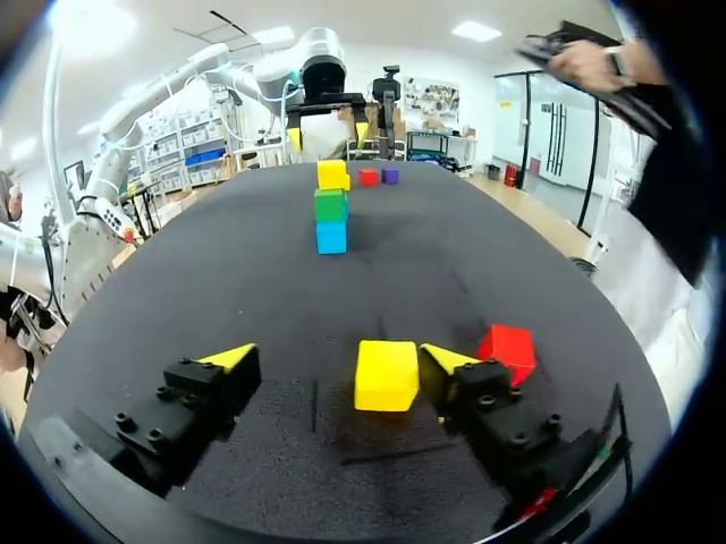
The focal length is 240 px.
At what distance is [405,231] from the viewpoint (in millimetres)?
295

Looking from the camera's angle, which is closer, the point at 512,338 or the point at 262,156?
the point at 512,338

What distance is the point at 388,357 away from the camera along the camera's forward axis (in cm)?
11.2

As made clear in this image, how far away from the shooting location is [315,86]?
31.3 centimetres

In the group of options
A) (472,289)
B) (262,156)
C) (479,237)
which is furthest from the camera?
(262,156)

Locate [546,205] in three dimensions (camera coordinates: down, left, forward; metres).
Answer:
(-0.945, -3.234, 2.828)

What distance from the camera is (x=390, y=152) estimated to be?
8.229ft

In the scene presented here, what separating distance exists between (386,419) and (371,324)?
7.4 cm

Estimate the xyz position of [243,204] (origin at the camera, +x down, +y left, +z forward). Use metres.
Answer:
(-0.114, 0.200, 0.422)

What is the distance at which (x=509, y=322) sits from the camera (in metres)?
0.158

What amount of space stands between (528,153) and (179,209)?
5.718 metres

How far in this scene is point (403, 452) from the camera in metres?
0.091

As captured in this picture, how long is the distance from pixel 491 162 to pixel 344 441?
18.362 ft

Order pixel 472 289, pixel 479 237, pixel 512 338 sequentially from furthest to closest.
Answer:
pixel 479 237
pixel 472 289
pixel 512 338

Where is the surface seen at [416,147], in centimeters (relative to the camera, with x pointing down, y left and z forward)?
(-213.8, -127.6, 393.5)

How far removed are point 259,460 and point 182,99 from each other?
18.034 feet

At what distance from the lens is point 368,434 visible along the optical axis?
0.335ft

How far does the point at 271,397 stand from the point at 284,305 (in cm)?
8.2

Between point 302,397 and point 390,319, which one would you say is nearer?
point 302,397

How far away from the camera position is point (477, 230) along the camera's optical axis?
0.299 m

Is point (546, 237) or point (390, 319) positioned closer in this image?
point (390, 319)

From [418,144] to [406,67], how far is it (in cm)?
162.9

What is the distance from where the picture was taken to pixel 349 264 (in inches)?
9.32
